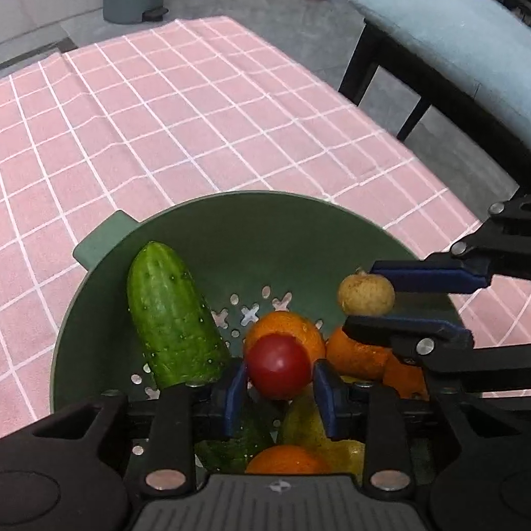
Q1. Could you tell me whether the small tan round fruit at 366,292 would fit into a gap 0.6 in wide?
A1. Nope.

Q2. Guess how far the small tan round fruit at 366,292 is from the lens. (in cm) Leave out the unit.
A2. 17.1

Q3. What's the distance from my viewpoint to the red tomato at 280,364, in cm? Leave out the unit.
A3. 14.8

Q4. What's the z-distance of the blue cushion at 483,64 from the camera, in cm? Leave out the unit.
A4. 40.2

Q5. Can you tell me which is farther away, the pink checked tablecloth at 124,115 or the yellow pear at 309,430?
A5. pink checked tablecloth

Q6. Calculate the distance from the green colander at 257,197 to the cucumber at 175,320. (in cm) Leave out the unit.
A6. 7.7

